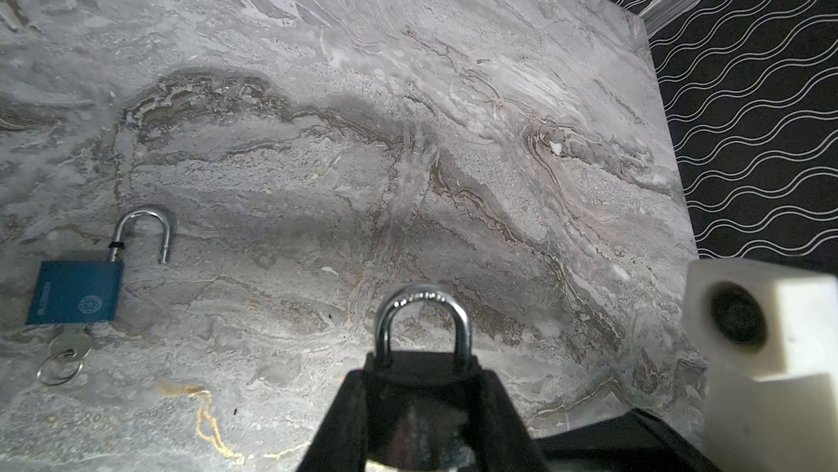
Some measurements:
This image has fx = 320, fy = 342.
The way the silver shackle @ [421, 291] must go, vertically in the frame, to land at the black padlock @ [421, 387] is down.
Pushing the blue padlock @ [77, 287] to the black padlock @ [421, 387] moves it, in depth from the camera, closer
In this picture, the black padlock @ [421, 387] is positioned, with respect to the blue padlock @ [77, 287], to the right.
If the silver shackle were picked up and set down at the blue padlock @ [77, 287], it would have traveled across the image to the left.
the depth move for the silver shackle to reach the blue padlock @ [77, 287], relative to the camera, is farther
